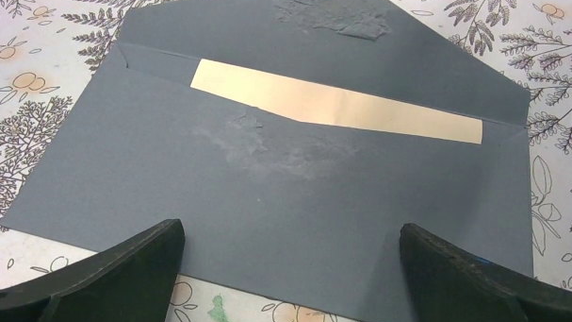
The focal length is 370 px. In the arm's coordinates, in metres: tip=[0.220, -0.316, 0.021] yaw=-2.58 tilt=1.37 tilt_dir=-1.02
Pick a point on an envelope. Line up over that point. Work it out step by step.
Envelope: at (292, 206)
Going straight down, the gripper lands at: (290, 234)
Error right in the image ≈ 0.001 m
Error up in the image ≈ 0.013 m
Image right, in the arm's axes = (cos(yaw), sin(yaw)) = (cos(-2.58), sin(-2.58)) = (-0.846, -0.533)
Image up, in the arm's axes = (-sin(yaw), cos(yaw)) = (0.533, -0.846)
Move = error right × image right + error up × image up = 0.001 × (-0.846, -0.533) + 0.013 × (0.533, -0.846) = (0.006, -0.012) m
Goal = tip + move = (0.220, -0.316) + (0.006, -0.012) = (0.226, -0.328) m
Length of the move = √(0.006² + (-0.012)²) = 0.013 m
Lined up before moving (within 0.02 m)? 0.013 < 0.02, so yes
